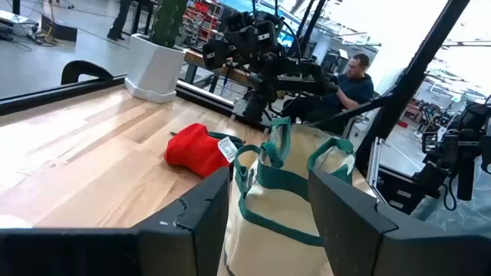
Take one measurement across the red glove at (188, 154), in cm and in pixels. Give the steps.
Real size ~ 8.6 cm
Edge pixels: (170, 164), (218, 140)
Apparent size = sqrt((218 - 170)**2 + (164 - 140)**2) = 54 px
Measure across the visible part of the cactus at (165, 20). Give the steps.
Real size ~ 5.7 cm
Edge pixels: (156, 18), (180, 24)
Apparent size = sqrt((180 - 156)**2 + (24 - 18)**2) = 25 px
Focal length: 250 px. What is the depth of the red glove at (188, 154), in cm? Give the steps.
Distance = focal length * real size / apparent size = 250 * 8.6 / 54 = 39.8 cm
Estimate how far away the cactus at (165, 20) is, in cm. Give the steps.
Distance = focal length * real size / apparent size = 250 * 5.7 / 25 = 57.0 cm
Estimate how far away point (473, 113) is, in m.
0.68
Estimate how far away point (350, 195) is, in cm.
7.8
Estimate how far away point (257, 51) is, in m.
0.56
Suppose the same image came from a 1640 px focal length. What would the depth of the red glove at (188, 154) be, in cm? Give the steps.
Distance = focal length * real size / apparent size = 1640 * 8.6 / 54 = 261.2 cm
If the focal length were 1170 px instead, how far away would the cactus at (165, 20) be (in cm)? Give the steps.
Distance = focal length * real size / apparent size = 1170 * 5.7 / 25 = 266.8 cm
